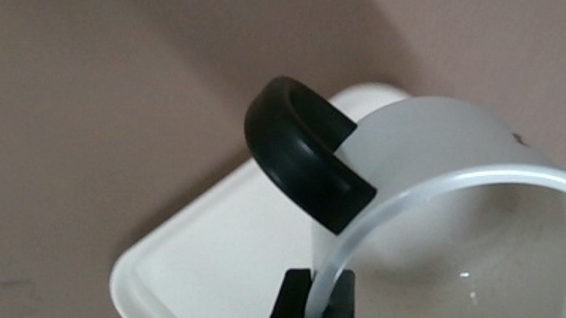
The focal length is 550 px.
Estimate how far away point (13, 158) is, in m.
0.314
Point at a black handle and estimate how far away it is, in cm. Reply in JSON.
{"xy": [307, 149], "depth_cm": 12.9}
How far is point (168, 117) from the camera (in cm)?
30.9
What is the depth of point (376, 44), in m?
0.300
